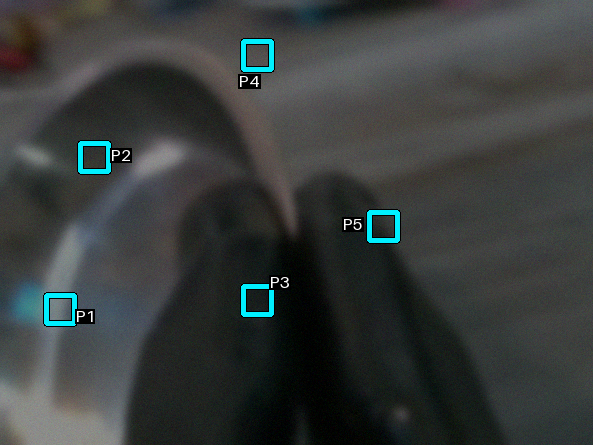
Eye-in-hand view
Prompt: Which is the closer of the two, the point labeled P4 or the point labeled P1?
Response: The point labeled P1

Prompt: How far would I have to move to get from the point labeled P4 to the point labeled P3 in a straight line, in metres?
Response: Approx. 0.308 meters

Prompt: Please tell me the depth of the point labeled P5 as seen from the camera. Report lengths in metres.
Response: Approx. 0.084 meters

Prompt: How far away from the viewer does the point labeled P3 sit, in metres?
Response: Approx. 0.068 meters

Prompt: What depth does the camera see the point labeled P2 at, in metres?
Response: Approx. 0.168 meters

